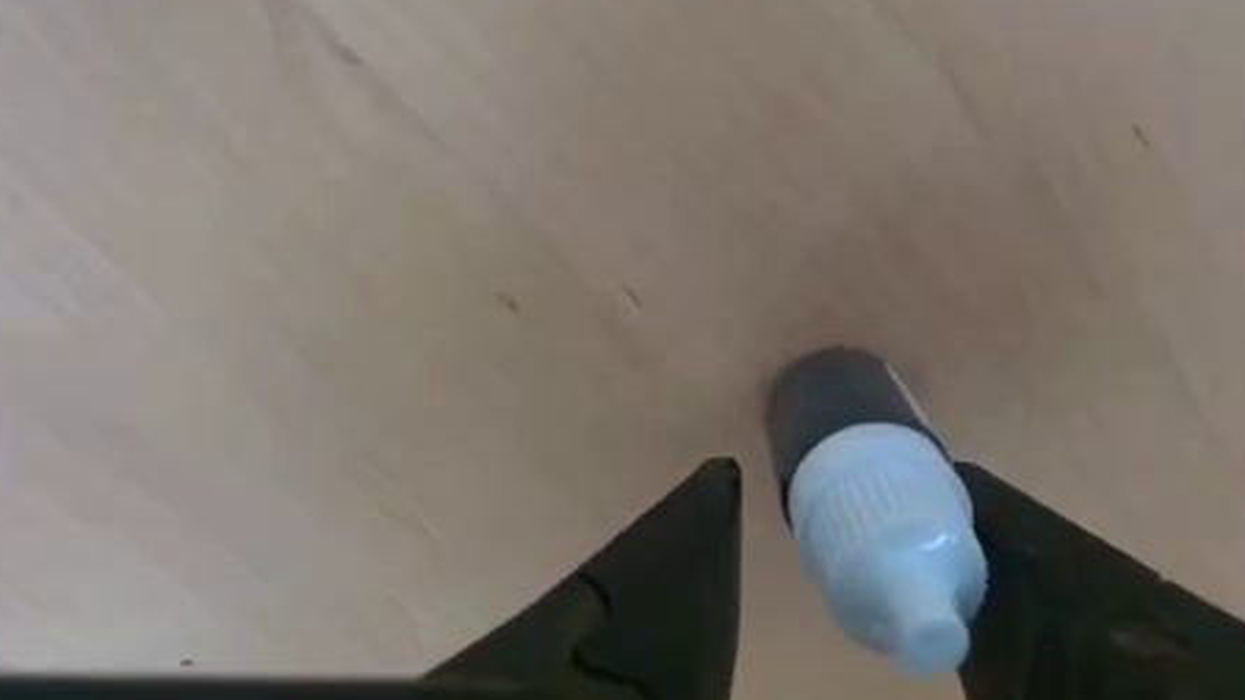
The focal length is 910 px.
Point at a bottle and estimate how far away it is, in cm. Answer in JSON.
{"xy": [875, 496], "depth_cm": 8.2}
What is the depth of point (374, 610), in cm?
11.7
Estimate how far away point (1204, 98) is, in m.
0.104
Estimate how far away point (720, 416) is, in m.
0.112
